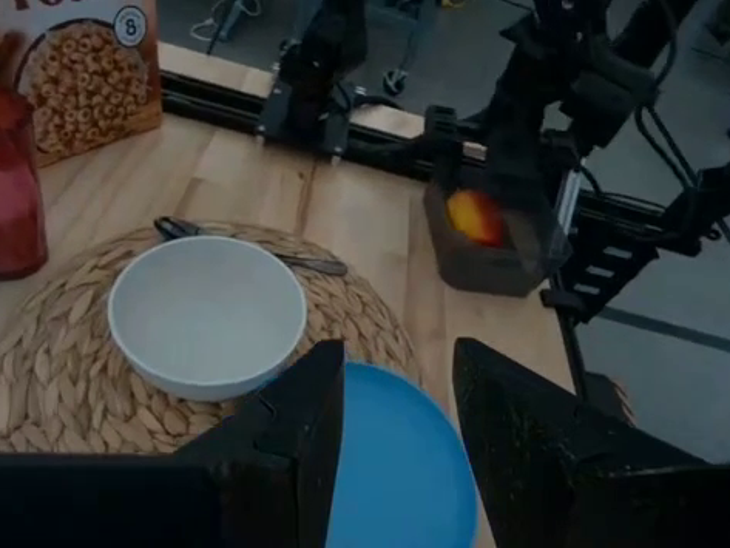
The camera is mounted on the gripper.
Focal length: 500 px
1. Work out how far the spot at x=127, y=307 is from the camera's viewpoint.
389 millimeters.
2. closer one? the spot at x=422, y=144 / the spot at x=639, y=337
The spot at x=422, y=144.
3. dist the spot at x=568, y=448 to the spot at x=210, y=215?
561 millimeters.
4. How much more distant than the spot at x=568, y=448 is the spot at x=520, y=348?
509 millimeters.
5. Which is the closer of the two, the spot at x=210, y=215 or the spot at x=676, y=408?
The spot at x=210, y=215.
